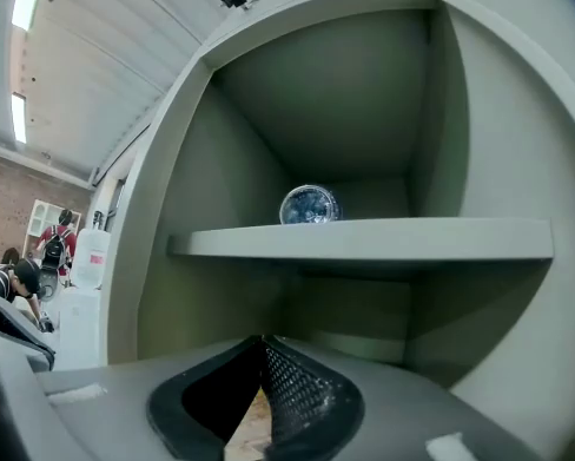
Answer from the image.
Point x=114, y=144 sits 1991 mm from the camera.
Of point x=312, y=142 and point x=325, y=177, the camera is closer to point x=312, y=142.
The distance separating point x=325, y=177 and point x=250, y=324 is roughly 383 mm.
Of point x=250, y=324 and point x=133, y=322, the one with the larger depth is point x=250, y=324.
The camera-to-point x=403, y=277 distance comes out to 354 mm.
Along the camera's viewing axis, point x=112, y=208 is 2286 mm out.
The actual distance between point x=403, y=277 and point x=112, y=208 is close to 3859 mm.
